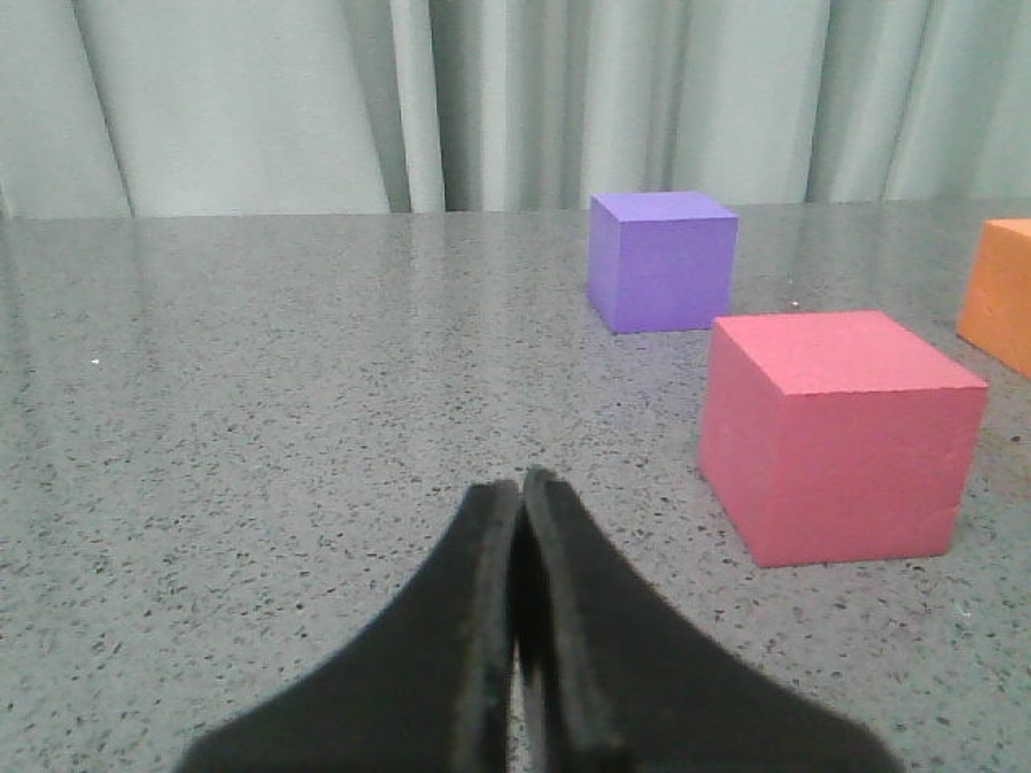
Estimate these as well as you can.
- How wide does the hand have to open to take the cube at pixel (840,422)? Answer in cm. Leave out the unit.
= 8.5
- the cube at pixel (840,422) vs the orange block, which is further away
= orange block
